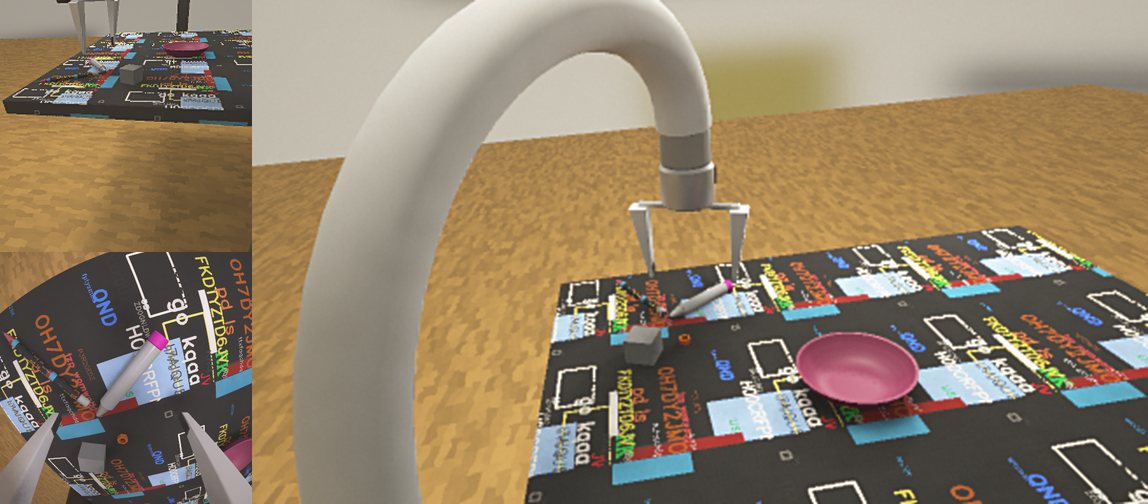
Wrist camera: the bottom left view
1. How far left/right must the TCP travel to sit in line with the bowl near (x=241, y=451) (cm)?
Right: 24.1 centimeters
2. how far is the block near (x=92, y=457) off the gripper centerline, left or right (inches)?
Left: 1.4 inches
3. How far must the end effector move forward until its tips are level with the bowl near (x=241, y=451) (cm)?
3.4 centimeters
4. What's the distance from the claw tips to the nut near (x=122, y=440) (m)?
0.092 meters
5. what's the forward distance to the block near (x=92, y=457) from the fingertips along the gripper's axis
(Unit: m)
0.022 meters
